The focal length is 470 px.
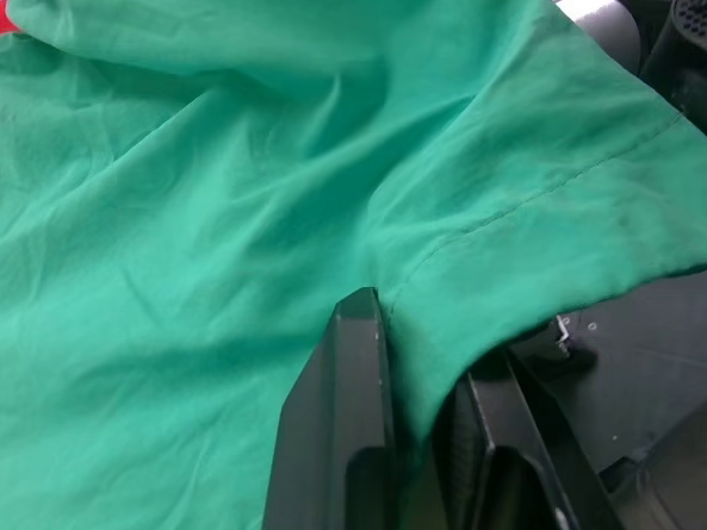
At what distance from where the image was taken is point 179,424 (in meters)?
0.100

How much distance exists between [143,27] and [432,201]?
0.098 meters

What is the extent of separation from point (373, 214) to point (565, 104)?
0.139ft

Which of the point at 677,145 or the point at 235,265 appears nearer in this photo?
the point at 677,145

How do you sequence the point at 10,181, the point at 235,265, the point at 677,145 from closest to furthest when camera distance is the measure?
the point at 677,145, the point at 235,265, the point at 10,181

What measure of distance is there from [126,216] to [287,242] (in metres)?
0.053

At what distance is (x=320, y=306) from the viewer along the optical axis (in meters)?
0.102

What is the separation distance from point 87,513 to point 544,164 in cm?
11.6

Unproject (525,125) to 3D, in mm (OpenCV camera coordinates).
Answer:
(31, -26, 87)

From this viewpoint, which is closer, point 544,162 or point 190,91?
point 544,162

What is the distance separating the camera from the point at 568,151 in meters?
0.083

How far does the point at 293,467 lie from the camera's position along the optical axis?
0.061 metres

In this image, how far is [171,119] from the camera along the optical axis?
0.130m

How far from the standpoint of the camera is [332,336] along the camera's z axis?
7.1 cm

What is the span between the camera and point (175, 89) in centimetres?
13.6

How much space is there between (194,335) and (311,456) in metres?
0.053

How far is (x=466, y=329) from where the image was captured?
0.232 feet

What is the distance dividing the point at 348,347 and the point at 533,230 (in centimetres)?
3.6

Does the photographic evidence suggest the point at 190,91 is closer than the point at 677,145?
No

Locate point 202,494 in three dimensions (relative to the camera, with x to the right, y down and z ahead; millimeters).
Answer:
(-30, 45, 92)

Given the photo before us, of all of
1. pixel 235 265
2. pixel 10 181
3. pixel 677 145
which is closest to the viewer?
pixel 677 145

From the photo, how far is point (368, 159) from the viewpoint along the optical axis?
0.109 m

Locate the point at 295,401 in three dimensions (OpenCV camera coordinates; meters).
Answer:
(-0.008, 0.019, 0.067)
